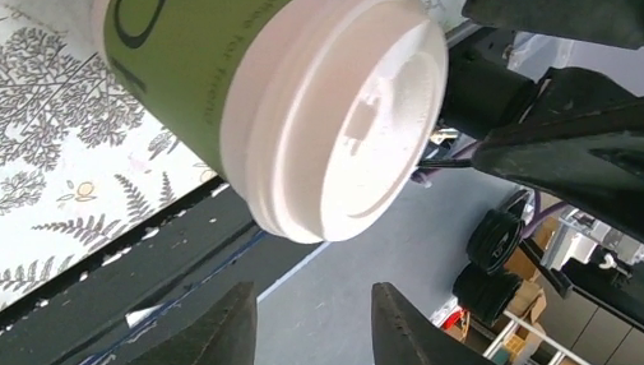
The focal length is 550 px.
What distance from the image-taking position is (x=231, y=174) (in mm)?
168

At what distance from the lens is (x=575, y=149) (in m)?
0.159

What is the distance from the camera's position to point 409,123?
0.638 feet

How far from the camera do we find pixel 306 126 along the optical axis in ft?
0.492

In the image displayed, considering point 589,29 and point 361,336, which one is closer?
point 589,29

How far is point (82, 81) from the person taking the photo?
0.749 feet

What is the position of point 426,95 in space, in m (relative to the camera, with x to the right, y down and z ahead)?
(0.037, -0.030, 0.194)

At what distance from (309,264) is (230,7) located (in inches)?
12.01

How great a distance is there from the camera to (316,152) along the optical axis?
152mm

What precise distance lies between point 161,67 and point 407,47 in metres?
0.081

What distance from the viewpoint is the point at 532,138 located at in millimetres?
161

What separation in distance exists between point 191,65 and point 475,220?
0.638 m

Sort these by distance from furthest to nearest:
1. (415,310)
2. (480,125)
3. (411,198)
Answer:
1. (411,198)
2. (480,125)
3. (415,310)

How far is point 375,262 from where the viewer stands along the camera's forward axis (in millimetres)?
559

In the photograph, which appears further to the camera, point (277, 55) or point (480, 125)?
point (480, 125)

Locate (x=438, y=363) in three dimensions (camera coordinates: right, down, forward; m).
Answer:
(0.019, 0.029, 0.086)

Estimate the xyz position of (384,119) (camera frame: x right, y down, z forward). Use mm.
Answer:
(20, -20, 176)

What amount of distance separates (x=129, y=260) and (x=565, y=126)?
231 mm

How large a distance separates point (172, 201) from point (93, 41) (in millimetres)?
102

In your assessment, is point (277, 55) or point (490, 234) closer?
point (277, 55)

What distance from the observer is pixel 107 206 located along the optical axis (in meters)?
0.269

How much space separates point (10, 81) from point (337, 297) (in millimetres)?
376

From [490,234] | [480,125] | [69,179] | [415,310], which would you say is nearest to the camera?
[415,310]
